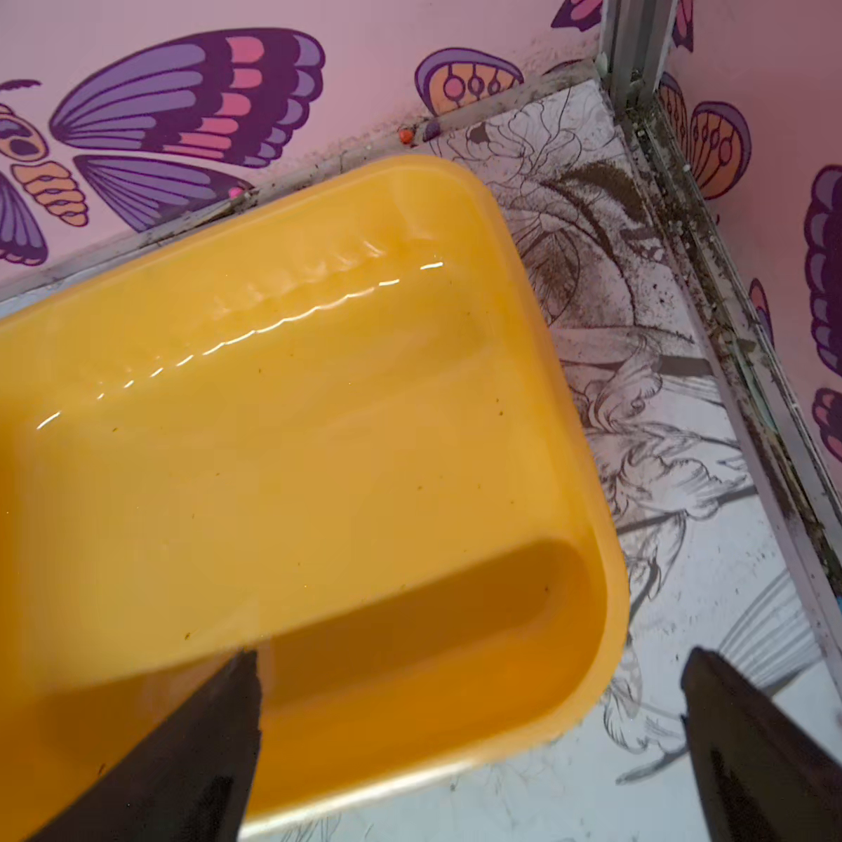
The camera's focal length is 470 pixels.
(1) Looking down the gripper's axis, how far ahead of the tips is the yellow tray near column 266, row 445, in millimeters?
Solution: 184 millimeters.
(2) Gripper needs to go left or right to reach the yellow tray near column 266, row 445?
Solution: Left.
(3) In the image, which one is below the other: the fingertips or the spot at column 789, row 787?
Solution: The spot at column 789, row 787.
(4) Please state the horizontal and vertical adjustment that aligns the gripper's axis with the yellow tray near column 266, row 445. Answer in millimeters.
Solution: Left 126 millimeters; down 56 millimeters.
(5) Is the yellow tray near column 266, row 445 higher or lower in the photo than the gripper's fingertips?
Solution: Higher.
